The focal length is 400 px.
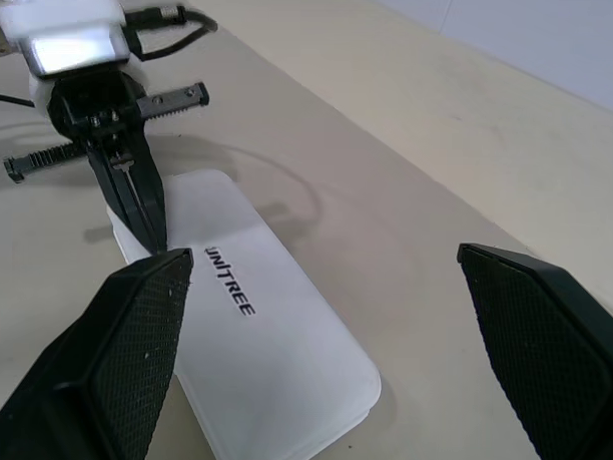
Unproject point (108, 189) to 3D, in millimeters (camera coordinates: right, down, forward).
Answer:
(-111, -22, 218)

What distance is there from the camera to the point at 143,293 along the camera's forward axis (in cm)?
7.1

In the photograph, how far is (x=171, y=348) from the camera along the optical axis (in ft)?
0.285

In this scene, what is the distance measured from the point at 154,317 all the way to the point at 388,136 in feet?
1.168

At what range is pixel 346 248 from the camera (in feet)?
0.905

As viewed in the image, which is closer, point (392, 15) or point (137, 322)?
point (137, 322)

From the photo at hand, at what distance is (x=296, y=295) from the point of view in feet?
0.705

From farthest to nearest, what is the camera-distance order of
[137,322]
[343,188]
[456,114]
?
1. [456,114]
2. [343,188]
3. [137,322]

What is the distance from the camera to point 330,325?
0.672ft

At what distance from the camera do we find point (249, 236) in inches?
9.51

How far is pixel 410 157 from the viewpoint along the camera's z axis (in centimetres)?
37.6

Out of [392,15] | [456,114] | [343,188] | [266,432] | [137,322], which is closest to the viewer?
[137,322]

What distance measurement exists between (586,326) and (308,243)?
8.44 inches

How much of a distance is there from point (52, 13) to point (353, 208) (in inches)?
8.51

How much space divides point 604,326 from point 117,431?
7.8cm

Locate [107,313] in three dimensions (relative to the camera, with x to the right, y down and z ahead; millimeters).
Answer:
(-33, 14, 65)

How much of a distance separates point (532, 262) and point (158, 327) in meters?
0.076

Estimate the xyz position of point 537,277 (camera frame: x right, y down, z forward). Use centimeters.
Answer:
(4.3, 0.9, 7.4)

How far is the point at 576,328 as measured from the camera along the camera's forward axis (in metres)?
0.063

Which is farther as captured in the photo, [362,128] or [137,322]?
[362,128]

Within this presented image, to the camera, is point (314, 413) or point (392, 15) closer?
point (314, 413)

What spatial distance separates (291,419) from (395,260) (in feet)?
0.452

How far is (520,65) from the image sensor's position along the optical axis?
1.836 ft
